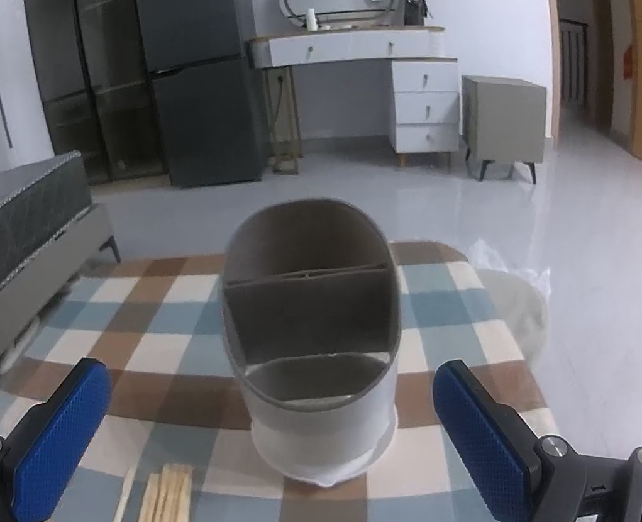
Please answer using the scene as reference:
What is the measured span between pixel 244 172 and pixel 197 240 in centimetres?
61.2

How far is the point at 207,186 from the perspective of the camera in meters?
1.894

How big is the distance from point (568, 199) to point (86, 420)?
1869 mm

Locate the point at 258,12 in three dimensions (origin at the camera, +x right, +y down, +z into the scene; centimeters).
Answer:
(-31.6, -140.0, 184.6)

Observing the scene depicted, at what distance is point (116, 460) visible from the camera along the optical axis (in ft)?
0.873

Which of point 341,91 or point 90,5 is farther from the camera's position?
point 341,91

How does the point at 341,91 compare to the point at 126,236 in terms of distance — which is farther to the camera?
the point at 341,91

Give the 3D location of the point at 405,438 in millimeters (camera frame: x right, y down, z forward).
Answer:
(72, 143, 287)

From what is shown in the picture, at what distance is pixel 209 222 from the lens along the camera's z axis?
5.013 feet

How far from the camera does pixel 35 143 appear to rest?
1840 millimetres

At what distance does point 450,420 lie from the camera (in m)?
0.102

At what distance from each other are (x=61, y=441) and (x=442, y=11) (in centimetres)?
235.1

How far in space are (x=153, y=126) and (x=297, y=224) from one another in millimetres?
1905

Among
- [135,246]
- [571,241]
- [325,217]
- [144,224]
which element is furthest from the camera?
[144,224]

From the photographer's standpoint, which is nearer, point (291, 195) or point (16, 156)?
point (291, 195)

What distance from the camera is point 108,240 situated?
1171mm

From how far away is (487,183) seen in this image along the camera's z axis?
5.510ft

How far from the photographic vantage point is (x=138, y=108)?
5.784 ft

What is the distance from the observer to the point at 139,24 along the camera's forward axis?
1.441m

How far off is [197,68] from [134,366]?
160.5 cm

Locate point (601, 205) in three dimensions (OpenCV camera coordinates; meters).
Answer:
(1.281, -0.232, 1.411)

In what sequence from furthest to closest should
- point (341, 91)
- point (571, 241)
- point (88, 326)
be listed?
1. point (341, 91)
2. point (571, 241)
3. point (88, 326)

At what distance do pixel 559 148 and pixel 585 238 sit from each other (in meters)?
1.344
